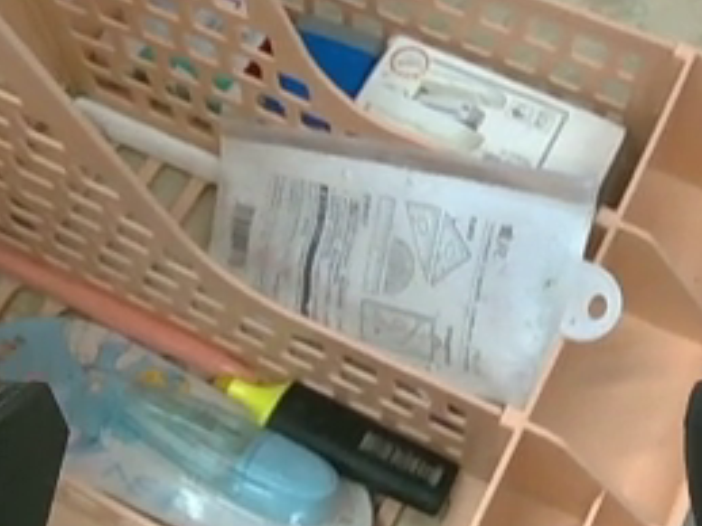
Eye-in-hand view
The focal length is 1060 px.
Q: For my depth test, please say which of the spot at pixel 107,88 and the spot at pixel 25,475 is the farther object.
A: the spot at pixel 107,88
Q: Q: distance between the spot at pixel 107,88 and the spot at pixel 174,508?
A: ~204 mm
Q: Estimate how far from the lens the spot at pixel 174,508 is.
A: ~368 mm
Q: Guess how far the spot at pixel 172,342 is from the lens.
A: ~433 mm
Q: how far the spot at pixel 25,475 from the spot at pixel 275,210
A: ~294 mm
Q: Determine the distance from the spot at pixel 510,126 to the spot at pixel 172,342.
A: ~165 mm
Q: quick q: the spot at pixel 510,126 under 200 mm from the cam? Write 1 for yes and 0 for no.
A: 0
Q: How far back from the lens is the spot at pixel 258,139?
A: ~433 mm
